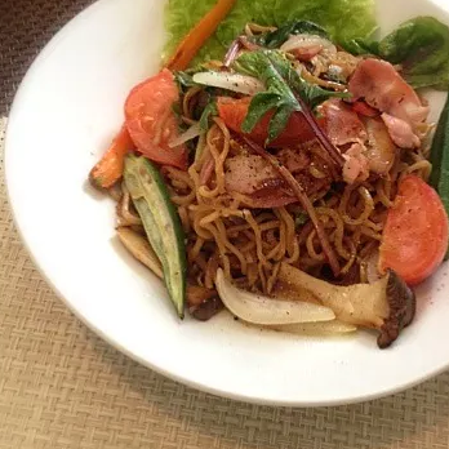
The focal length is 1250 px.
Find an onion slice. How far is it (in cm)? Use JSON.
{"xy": [267, 306], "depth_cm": 53.5}
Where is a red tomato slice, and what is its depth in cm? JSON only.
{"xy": [414, 232], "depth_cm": 54.9}
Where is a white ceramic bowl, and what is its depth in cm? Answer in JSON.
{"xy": [226, 346], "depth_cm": 51.3}
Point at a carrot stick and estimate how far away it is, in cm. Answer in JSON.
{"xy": [205, 29], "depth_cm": 61.7}
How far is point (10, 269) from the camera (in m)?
0.559
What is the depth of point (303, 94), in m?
0.551
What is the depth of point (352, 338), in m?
0.523
